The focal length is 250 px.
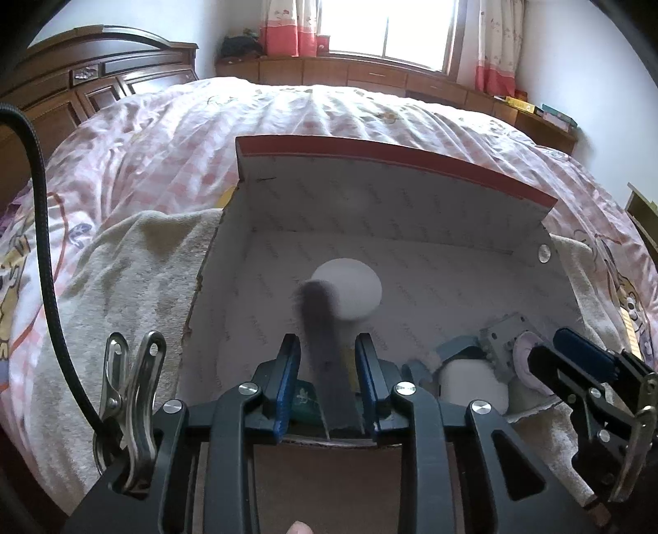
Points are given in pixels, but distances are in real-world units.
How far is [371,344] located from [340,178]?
0.393 feet

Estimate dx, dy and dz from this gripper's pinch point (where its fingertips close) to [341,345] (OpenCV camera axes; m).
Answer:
(0.006, -0.004, -0.021)

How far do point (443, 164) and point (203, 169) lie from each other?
0.294 m

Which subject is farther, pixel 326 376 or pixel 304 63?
pixel 304 63

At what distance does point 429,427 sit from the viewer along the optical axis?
0.059 m

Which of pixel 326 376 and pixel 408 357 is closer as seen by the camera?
pixel 326 376

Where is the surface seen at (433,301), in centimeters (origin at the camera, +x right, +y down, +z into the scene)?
(8.2, 2.0, 18.7)

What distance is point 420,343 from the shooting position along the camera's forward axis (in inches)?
6.54

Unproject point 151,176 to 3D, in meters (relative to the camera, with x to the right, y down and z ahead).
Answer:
(-0.251, -0.140, 0.271)

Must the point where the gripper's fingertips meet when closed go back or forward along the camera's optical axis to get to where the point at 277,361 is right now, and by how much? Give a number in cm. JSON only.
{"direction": "back", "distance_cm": 3.4}

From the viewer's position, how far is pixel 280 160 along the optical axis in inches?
6.28

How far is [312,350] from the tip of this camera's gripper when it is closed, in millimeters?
25

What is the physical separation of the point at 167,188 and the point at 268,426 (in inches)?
11.75

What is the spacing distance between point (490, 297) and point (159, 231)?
316 millimetres

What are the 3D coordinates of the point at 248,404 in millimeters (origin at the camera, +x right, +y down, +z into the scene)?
(-26, 42, 72)

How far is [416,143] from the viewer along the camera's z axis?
34.2 cm

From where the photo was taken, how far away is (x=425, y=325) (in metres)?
0.175

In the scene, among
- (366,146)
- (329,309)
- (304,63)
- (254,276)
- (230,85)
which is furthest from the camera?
(304,63)

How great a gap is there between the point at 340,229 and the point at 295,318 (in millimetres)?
90

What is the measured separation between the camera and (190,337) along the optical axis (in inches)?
4.36

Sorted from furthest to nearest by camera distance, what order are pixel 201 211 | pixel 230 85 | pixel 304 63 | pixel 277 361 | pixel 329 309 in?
pixel 304 63 → pixel 230 85 → pixel 201 211 → pixel 329 309 → pixel 277 361

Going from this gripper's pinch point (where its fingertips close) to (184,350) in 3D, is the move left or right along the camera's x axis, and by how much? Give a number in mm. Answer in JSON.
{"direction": "left", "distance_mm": 71}

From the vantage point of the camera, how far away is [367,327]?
0.562 ft

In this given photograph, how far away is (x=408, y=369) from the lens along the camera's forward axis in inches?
5.52

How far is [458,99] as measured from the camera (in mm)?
1706

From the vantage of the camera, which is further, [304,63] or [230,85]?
[304,63]

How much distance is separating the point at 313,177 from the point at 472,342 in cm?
16.1
